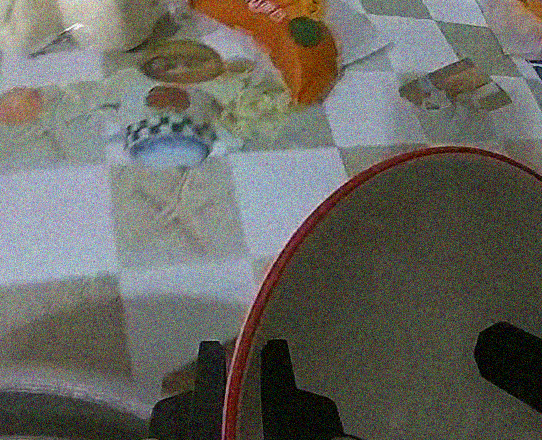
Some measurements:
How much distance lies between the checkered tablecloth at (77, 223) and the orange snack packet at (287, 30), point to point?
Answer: It's about 163mm.
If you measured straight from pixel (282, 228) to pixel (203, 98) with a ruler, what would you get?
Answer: About 93mm apart.
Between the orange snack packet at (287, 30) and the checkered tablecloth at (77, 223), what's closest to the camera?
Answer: The checkered tablecloth is nearer the lens.
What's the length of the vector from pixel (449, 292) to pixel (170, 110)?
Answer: Estimated: 197mm.
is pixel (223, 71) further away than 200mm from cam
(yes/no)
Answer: Yes.
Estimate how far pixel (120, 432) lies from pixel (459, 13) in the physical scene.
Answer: About 412mm apart.
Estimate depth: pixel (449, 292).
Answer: The depth is 140mm.
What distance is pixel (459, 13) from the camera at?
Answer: Pixel (459, 13) sits about 390mm away.
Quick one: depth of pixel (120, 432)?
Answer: It's about 152mm away.
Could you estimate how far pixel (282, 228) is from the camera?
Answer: 261mm or so.
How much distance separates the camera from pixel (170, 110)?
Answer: About 278mm from the camera.
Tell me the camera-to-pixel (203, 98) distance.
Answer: About 287mm.
